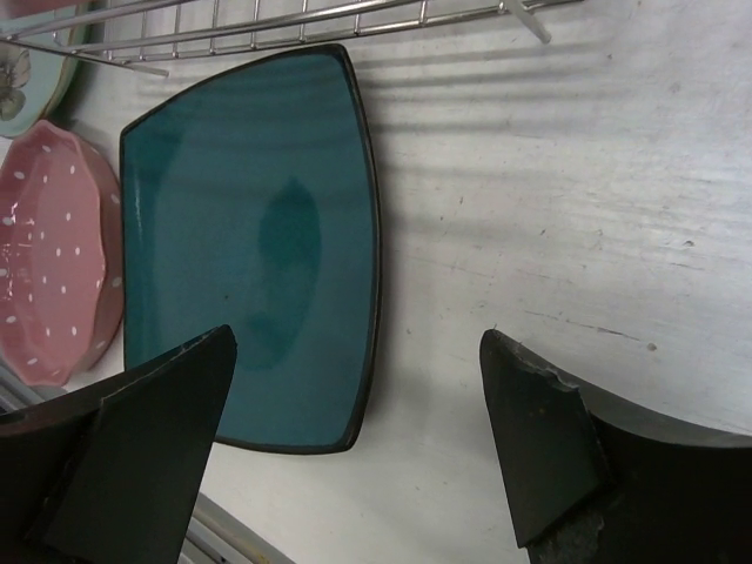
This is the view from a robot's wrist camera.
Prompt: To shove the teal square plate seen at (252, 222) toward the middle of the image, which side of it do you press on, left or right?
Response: left

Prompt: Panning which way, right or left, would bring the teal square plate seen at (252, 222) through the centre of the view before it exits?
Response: left

